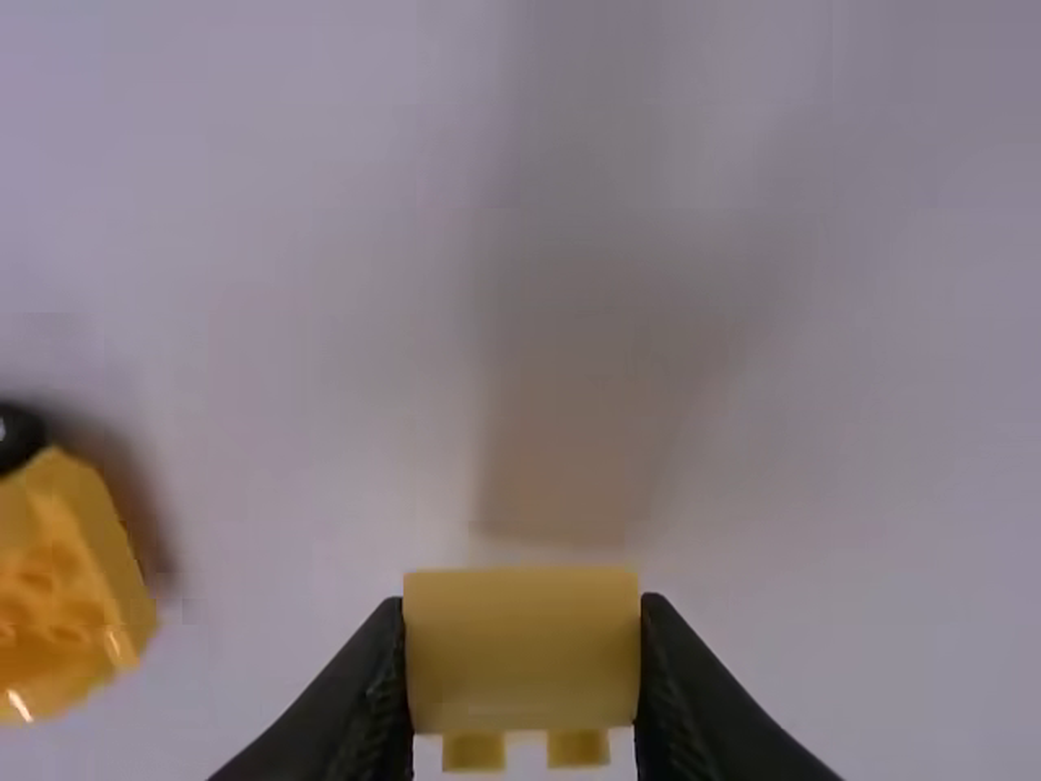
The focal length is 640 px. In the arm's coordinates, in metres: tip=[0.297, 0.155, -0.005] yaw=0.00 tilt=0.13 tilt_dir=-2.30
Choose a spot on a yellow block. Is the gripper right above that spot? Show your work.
Yellow block: pixel (521, 643)
Where the gripper would land: (527, 631)
Error right in the image ≈ 0.000 m
Error up in the image ≈ 0.007 m
Image right, in the arm's axes = (cos(yaw), sin(yaw)) = (cos(0.00), sin(0.00)) = (1.000, 0.000)
Image up, in the arm's axes = (-sin(yaw), cos(yaw)) = (0.000, 1.000)
Move = error right * image right + error up * image up = 0.000 * (1.000, 0.000) + 0.007 * (0.000, 1.000) = (0.000, 0.007) m
Target = tip + move = (0.297, 0.155) + (0.000, 0.007) = (0.297, 0.162) m
Distance to move = sqrt(0.000^2 + 0.007^2) = 0.007 m
Lined up (within 0.02 m)? 0.007 < 0.02, so yes
